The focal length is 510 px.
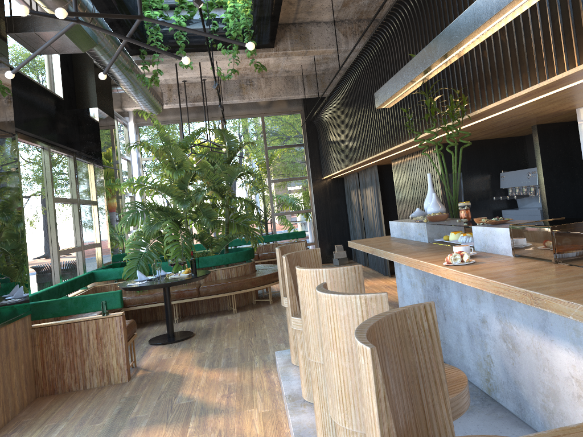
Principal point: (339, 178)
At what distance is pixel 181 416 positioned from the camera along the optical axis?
3.73 meters

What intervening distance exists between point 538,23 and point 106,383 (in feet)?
15.5

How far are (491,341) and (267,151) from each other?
9.80m

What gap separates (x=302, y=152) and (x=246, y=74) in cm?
243

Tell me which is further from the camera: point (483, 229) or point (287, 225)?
point (287, 225)

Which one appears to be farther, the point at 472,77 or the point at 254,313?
the point at 254,313

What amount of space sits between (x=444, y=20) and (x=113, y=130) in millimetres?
6145

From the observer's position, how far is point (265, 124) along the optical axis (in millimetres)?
12354

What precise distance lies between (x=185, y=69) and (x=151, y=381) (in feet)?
23.0

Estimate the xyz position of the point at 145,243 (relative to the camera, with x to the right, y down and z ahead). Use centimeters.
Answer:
(-296, 99, 771)

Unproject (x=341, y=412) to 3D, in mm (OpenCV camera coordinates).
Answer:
(7, 845, 1819)

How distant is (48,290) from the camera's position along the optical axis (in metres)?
5.67

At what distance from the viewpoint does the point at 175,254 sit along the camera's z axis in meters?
7.34

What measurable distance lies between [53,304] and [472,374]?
3.76 m

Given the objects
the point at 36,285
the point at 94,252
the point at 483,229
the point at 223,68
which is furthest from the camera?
the point at 223,68

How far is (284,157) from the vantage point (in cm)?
1239

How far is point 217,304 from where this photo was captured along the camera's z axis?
7682mm

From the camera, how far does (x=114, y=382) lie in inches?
184

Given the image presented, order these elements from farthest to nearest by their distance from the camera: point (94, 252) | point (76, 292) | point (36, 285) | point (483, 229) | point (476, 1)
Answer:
point (94, 252), point (76, 292), point (36, 285), point (483, 229), point (476, 1)

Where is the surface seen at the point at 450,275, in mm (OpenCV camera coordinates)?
(550, 483, 2515)

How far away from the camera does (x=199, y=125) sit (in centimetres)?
1206

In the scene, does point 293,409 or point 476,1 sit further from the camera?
point 293,409

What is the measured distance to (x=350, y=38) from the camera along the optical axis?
27.8 ft
